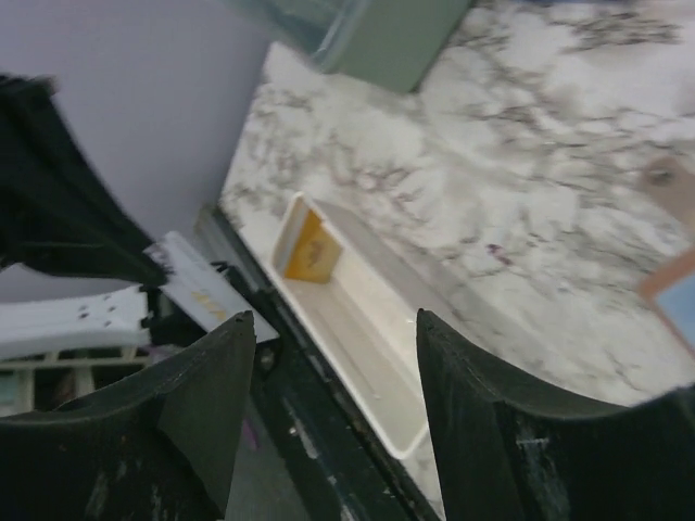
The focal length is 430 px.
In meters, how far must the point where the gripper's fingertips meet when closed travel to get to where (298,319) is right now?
0.396

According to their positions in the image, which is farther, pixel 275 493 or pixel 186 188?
pixel 186 188

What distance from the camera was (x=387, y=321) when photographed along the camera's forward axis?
412 mm

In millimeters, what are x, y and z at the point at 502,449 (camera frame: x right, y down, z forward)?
(23, 28, 64)

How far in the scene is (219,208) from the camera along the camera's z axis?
762mm

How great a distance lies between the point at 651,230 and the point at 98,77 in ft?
2.328

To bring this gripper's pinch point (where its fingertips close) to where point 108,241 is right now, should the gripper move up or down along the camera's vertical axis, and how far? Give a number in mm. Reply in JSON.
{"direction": "up", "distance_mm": 32}

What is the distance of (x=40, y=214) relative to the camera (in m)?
0.229

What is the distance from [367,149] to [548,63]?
19.9cm

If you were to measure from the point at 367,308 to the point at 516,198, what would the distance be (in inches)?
7.18

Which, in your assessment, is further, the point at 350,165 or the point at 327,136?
the point at 327,136

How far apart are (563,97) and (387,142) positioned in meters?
0.179

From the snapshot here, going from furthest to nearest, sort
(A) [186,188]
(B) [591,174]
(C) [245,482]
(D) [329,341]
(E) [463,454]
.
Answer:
(A) [186,188] > (C) [245,482] > (D) [329,341] > (B) [591,174] > (E) [463,454]

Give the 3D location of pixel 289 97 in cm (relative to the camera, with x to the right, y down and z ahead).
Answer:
(-8.8, -23.7, 60.5)

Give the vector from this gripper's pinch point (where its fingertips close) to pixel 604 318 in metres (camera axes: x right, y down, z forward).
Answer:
(0.168, 0.016, 0.122)

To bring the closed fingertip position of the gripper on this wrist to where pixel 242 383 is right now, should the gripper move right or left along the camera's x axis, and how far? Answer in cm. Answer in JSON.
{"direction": "left", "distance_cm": 2.8}

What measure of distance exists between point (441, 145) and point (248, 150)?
0.404 metres

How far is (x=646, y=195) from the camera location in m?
0.259

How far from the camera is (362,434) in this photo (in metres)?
0.432

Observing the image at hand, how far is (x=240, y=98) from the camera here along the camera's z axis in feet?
2.423

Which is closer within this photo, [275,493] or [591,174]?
[591,174]

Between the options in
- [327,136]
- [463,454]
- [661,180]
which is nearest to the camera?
[463,454]

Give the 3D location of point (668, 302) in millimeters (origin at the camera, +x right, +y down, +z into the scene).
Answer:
(179, 22, 237)

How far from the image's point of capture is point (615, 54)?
28.0cm

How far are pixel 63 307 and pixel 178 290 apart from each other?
0.319 metres

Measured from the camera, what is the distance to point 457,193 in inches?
14.45

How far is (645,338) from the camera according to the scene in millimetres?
253
